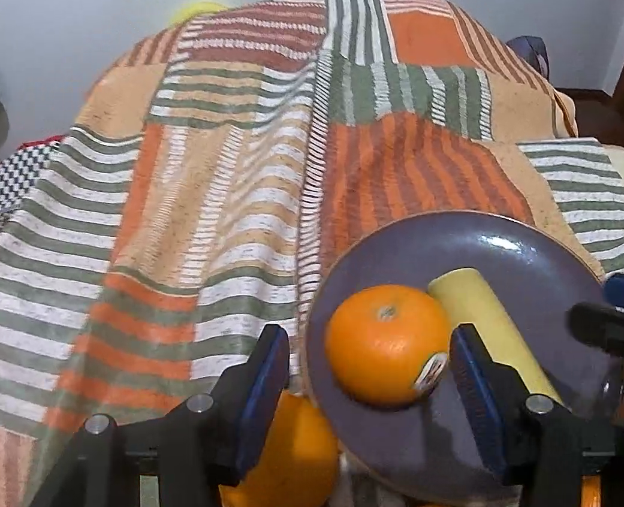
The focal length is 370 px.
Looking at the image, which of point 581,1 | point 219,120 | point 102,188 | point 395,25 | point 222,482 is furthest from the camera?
point 581,1

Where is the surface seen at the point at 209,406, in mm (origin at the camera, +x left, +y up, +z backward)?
(25, -35, -79)

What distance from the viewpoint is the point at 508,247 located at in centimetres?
22.9

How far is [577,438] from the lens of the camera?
0.054 meters

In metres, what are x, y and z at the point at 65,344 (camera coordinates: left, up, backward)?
(0.182, -0.067, -0.219)

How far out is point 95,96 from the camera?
35.2cm

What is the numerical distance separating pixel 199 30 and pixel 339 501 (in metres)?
0.523

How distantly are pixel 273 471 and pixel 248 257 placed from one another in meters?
0.138

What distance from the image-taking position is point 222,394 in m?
0.088

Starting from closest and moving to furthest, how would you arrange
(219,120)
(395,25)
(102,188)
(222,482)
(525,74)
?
(222,482) → (102,188) → (219,120) → (525,74) → (395,25)

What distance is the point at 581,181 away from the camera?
10.97 inches

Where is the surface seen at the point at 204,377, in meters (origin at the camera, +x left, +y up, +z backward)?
(0.065, -0.072, -0.201)

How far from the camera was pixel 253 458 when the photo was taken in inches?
3.13

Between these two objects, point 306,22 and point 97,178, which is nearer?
point 97,178

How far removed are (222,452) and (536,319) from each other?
0.668 ft

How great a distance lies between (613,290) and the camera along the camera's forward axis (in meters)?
0.142

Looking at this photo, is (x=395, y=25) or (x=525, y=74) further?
(x=395, y=25)

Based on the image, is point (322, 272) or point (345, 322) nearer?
point (345, 322)

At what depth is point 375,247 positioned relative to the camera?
24.1cm

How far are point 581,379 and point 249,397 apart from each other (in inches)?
7.46

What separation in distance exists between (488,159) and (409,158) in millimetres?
76

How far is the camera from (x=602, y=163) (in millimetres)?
301

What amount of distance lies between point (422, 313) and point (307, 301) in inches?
3.15
